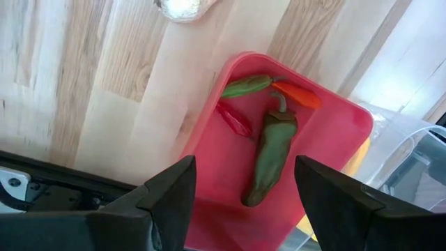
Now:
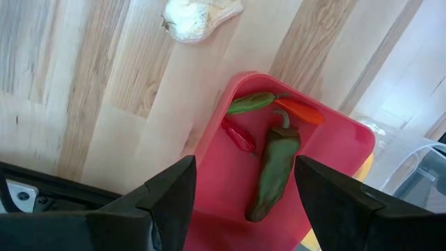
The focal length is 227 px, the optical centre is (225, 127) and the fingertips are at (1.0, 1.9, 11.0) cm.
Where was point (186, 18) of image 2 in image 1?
out of view
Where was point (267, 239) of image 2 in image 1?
[264, 224]
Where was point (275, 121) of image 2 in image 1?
[272, 105]
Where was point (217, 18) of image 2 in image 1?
out of view
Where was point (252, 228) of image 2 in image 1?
[249, 213]
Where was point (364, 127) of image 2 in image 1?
[363, 109]
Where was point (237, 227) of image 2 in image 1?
[234, 213]
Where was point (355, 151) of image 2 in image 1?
[351, 135]
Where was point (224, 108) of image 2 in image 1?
[219, 91]
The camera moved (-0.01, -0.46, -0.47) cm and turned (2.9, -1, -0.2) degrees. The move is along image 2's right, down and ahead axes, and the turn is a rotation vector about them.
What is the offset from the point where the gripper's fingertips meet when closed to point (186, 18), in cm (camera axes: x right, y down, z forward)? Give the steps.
Same point in image 1: out of view, so can't triangulate
Depth by eye ≈ 15.9 cm
Right of the camera = (x − centre x) × depth ÷ focal length = (186 − 225) × 15.9 ÷ 227 = -2.7 cm
Down from the camera = (y − centre y) × depth ÷ focal length = (18 − 127) × 15.9 ÷ 227 = -7.6 cm
Offset = (right, down, depth) − fingertips = (-2.7, -7.6, 15.9) − (1.0, 1.9, 11.0) = (-3.7, -9.5, 4.9) cm
Between the fingers? no
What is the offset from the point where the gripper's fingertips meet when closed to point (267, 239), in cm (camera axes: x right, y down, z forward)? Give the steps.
Same point in image 1: (264, 224)
Lens distortion: small
Corrected for the turn = (264, 224) rotated by (-2.9, 1, 0.2) degrees = (269, 238)
Parallax in x = 269 − 267 = 2 px, too small to triangulate
Depth by eye ≈ 24.8 cm
Right of the camera = (x − centre x) × depth ÷ focal length = (267 − 225) × 24.8 ÷ 227 = 4.6 cm
Down from the camera = (y − centre y) × depth ÷ focal length = (239 − 127) × 24.8 ÷ 227 = 12.2 cm
Offset = (right, down, depth) − fingertips = (4.6, 12.2, 24.8) − (1.0, 1.9, 11.0) = (3.6, 10.3, 13.8) cm
Between the fingers? no
